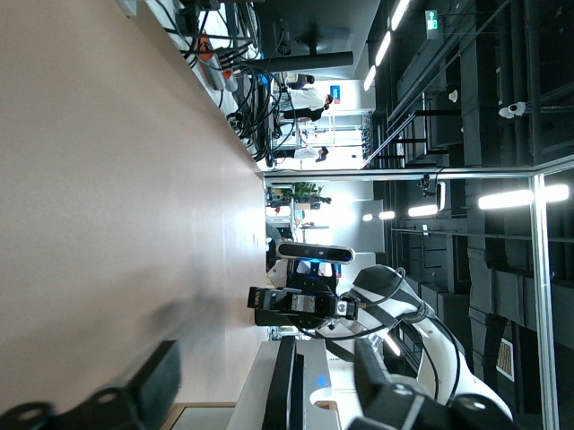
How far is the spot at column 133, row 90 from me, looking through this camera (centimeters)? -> approx. 35.5 centimeters
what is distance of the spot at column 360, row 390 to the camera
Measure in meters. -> approx. 0.134 meters
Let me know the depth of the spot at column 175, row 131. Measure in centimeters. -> approx. 47.0 centimeters
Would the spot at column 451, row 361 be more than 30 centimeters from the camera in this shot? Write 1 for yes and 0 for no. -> 1
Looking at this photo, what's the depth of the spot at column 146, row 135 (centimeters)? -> approx. 38.6 centimeters
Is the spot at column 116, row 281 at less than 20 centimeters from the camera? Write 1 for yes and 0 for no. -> 0
